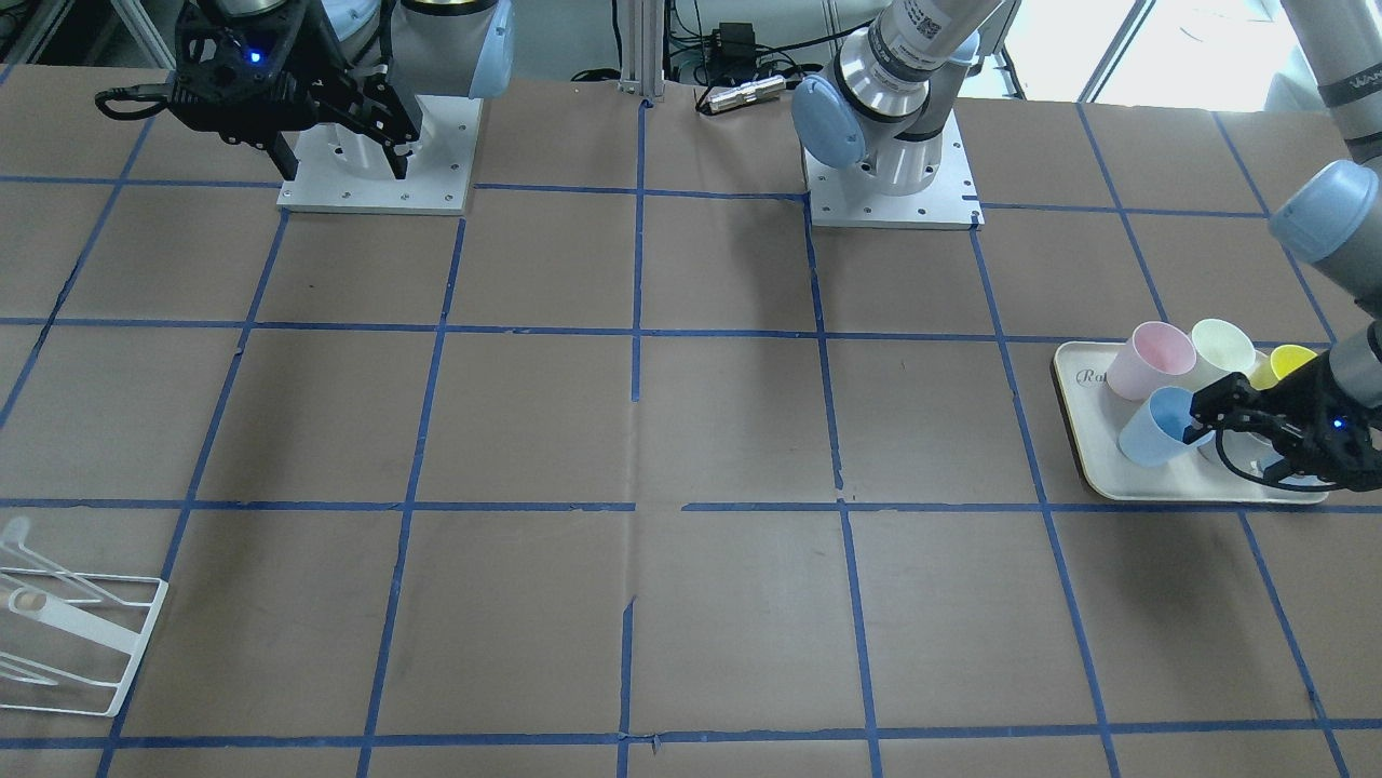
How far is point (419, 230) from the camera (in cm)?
103.9
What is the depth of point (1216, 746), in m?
0.76
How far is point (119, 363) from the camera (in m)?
0.91
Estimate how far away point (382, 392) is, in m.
0.91
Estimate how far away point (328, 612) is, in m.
0.78
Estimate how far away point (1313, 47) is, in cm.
64.1
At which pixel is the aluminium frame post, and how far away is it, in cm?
(641, 21), 108.5 cm
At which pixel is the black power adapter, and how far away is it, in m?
(736, 40), 2.273 m
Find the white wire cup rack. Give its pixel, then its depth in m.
(122, 608), 0.770 m
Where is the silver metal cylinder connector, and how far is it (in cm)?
(767, 89), 118.0 cm
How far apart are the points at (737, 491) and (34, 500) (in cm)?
77.1
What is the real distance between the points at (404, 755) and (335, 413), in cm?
39.9
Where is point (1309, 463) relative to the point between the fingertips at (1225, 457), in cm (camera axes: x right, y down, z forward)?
3.3, 0.0, -6.9
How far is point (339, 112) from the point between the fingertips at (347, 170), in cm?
8.3
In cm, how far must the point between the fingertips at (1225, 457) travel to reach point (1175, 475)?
10.1
